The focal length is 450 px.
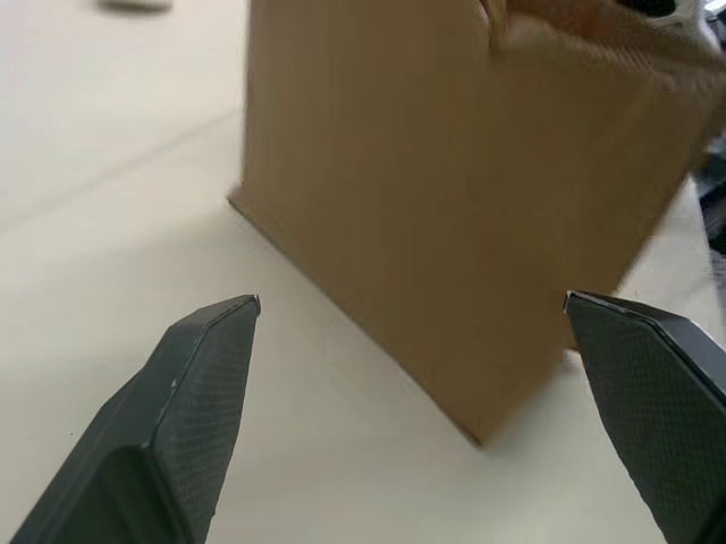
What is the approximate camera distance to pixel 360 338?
21.8 centimetres

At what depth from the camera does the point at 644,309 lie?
0.08m

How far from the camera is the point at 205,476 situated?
68 millimetres

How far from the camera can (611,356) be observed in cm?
8.3

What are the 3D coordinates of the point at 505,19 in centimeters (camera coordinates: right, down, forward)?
(3.9, -7.0, 12.0)

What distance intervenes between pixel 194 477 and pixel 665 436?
0.07 meters

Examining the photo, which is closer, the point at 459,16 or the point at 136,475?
the point at 136,475

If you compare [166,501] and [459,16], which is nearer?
[166,501]

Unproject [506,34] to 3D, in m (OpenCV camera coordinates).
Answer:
(0.040, -0.066, 0.121)

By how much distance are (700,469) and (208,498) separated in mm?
71

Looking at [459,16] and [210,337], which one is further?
[459,16]

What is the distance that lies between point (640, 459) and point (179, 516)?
73 mm

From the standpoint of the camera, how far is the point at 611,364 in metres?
0.08

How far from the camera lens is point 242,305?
9.2cm

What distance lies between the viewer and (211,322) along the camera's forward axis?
7.6 cm

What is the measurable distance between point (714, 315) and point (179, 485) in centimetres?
35.5

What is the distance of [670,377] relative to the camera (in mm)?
66
